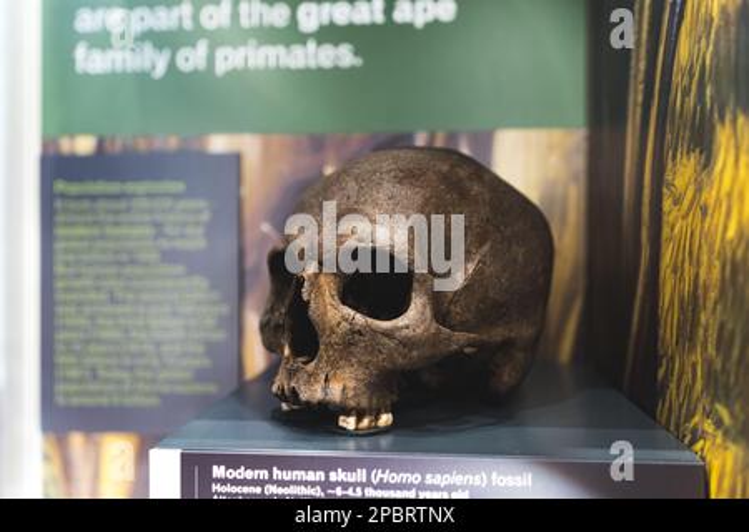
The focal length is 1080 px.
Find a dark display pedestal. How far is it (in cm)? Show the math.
Pixel: (430, 449)
Endpoints: (150, 454), (679, 444)
Span in pixels = sqrt((679 - 150)^2 + (454 - 444)^2) = 529 px
True span: about 28.7 cm
Distance from the camera = focal length * true span / span in pixels = 1080 * 28.7 / 529 = 58.6 cm
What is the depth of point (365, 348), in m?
0.597
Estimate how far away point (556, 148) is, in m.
0.707
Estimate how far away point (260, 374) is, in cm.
72.9
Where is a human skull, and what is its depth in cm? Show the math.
Pixel: (406, 308)
Endpoints: (273, 391), (533, 205)
Span in pixels = sqrt((533 - 273)^2 + (391 - 205)^2) = 320 px
True span: about 18.4 cm
Distance from the camera = focal length * true span / span in pixels = 1080 * 18.4 / 320 = 62.1 cm
